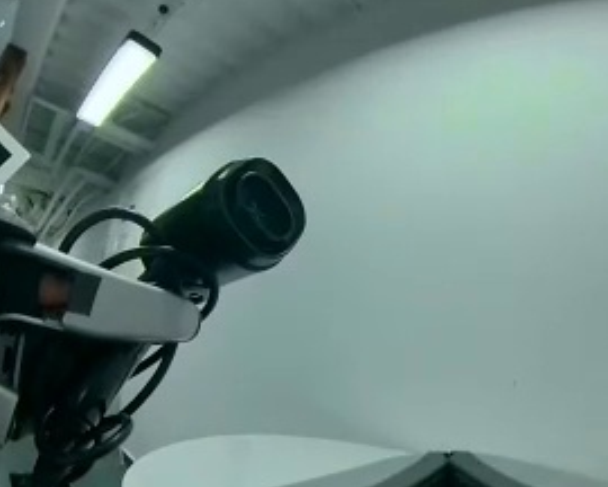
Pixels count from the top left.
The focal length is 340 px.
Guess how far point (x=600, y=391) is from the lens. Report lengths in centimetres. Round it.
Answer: 48 centimetres.
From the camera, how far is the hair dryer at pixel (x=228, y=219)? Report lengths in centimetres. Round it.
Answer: 20 centimetres.
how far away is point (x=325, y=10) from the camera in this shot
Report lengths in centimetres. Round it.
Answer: 169 centimetres.
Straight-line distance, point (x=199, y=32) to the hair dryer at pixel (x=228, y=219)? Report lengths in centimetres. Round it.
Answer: 231 centimetres.
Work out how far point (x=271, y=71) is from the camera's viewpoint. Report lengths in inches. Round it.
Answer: 78 inches.
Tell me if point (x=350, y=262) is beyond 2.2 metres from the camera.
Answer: No.
